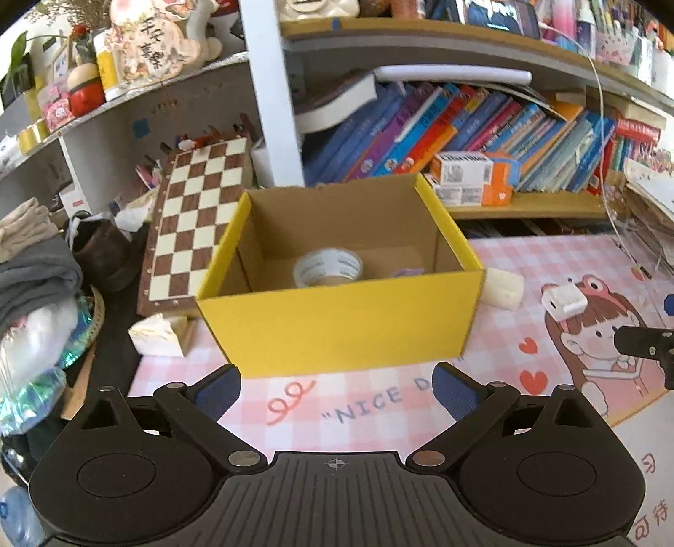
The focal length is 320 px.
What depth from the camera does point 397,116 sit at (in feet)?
1.390

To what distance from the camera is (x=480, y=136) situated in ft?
1.430

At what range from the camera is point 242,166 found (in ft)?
1.345

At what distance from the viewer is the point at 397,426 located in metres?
0.263

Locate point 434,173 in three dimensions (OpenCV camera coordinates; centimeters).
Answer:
(15.1, -18.2, 45.2)

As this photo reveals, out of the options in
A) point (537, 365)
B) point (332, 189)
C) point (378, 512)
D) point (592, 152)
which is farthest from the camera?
point (592, 152)

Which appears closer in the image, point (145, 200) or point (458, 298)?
point (458, 298)

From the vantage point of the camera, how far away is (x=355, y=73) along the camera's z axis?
1.445ft

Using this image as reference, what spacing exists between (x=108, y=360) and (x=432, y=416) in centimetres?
37.9

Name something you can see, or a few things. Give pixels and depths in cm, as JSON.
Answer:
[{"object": "chessboard", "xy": [194, 222], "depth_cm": 38.6}, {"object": "tape roll", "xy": [327, 267], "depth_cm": 41.0}, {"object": "yellow cardboard box", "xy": [337, 324], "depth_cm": 26.4}, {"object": "cream wedge", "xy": [157, 334], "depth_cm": 32.8}]

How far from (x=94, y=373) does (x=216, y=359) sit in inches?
6.73

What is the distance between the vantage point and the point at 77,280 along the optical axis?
297 millimetres

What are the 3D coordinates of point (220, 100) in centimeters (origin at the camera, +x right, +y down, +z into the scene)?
(-25.4, -41.1, 55.6)

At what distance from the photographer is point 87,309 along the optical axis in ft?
1.058

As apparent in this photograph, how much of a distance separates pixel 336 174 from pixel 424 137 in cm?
15.5

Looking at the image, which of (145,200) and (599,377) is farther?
(145,200)

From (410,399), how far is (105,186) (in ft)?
2.198

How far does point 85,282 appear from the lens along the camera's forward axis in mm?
342
